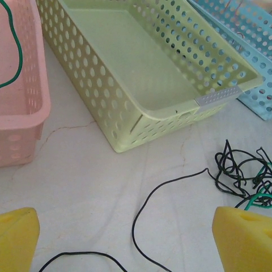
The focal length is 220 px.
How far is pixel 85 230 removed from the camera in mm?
189

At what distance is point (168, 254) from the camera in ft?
0.674

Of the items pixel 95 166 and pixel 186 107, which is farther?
pixel 95 166

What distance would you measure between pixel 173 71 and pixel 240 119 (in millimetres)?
135

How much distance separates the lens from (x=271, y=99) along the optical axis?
0.368 metres

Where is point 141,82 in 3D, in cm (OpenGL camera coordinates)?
(0.7, 7.7, -32.3)

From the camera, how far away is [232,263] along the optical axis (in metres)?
0.082

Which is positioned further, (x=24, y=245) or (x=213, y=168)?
(x=213, y=168)

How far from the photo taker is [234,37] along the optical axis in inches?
13.58

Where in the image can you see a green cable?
[20,57]

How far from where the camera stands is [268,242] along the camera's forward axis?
65 millimetres

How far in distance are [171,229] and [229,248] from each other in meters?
0.146

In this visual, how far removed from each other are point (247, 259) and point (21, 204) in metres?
0.170

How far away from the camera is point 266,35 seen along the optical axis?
1.607ft

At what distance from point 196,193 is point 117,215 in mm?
99

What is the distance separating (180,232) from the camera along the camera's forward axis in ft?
0.728

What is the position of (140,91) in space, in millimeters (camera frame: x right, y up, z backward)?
(6, 61, -311)

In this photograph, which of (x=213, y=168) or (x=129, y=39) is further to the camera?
(x=129, y=39)
